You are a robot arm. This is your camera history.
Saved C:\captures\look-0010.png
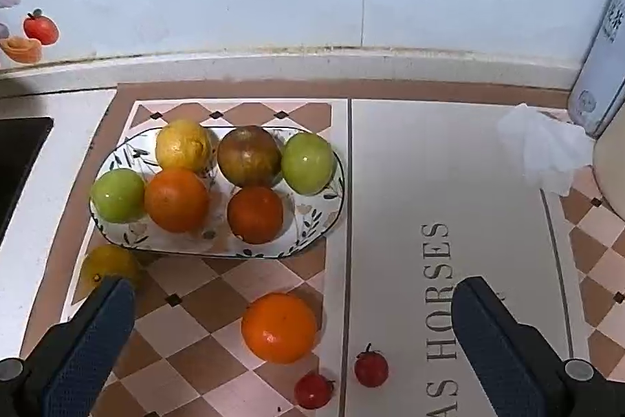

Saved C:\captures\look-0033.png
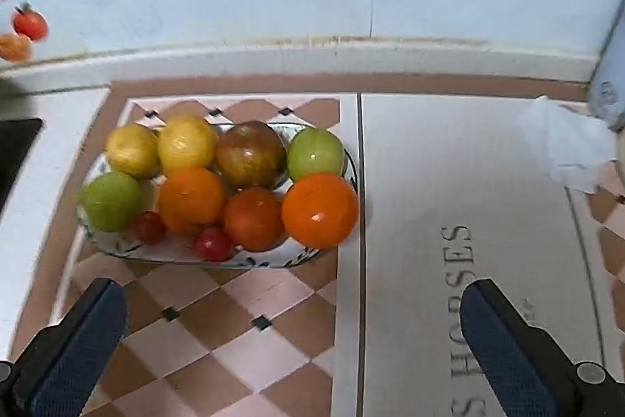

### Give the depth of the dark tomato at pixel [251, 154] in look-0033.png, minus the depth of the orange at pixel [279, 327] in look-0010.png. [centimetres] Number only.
4.9

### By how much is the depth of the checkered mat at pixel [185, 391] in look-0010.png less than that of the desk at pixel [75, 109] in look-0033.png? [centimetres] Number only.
18.8

